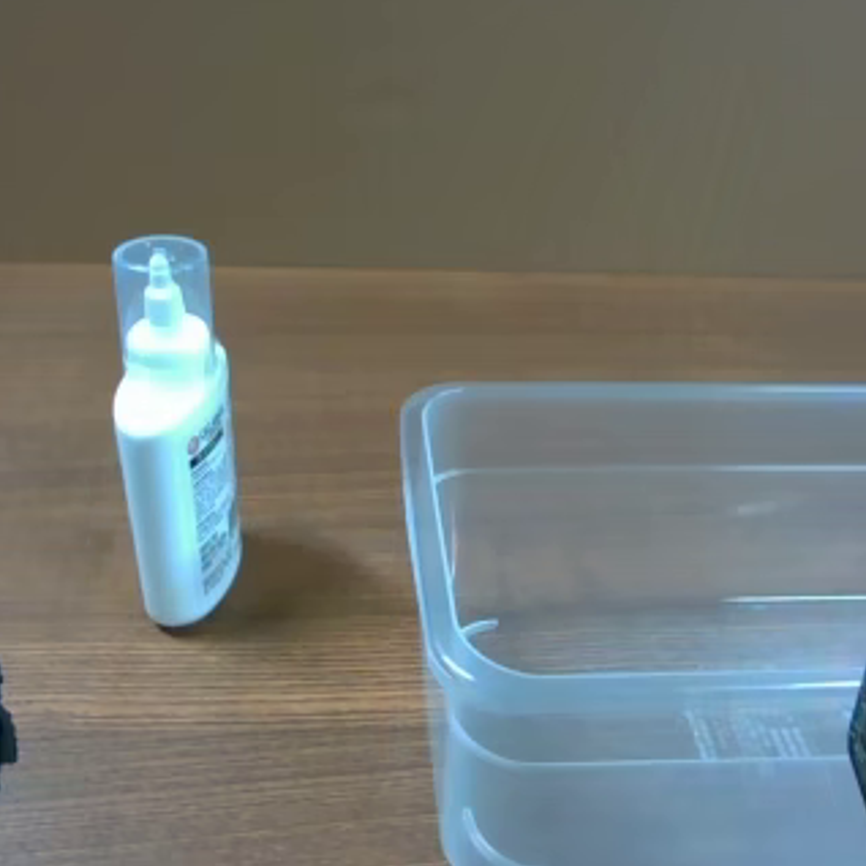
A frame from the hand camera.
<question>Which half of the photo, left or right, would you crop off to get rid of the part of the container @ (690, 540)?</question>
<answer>right</answer>
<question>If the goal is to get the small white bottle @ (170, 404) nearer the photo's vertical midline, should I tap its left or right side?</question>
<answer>left</answer>
